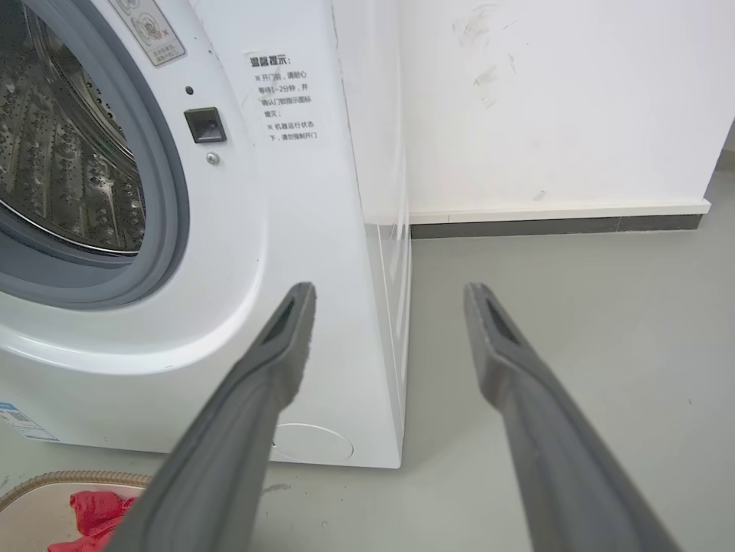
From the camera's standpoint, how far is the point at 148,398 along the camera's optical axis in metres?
0.457

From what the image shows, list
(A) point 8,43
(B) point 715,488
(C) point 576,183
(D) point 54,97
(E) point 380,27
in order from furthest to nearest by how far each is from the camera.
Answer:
(C) point 576,183
(D) point 54,97
(A) point 8,43
(B) point 715,488
(E) point 380,27

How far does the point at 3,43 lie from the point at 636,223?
121.3cm

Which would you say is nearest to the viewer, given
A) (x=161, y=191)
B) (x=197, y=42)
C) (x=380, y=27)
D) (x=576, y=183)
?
(x=197, y=42)

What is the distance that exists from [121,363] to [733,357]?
883 mm

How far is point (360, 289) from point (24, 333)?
410 mm

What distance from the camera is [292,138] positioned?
23.0 centimetres

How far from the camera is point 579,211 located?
0.843 m

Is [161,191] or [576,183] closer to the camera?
[161,191]

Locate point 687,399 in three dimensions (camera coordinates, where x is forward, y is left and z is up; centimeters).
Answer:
(53.9, -47.9, -18.6)

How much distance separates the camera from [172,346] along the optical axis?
0.410 m

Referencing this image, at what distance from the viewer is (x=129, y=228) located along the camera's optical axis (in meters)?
0.647

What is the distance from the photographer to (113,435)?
544 mm

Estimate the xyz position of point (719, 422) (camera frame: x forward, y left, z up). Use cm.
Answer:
(50.4, -50.0, -20.9)

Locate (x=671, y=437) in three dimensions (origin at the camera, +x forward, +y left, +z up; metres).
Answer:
(0.502, -0.423, -0.225)

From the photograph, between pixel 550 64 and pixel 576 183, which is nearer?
pixel 550 64

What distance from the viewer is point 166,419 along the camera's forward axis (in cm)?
48.7

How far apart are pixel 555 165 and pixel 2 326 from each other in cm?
94.7

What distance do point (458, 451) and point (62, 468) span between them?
612 mm

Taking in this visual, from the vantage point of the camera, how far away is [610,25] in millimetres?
629

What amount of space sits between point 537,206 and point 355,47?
736 mm

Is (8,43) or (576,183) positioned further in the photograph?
(576,183)

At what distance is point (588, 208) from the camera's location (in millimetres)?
839
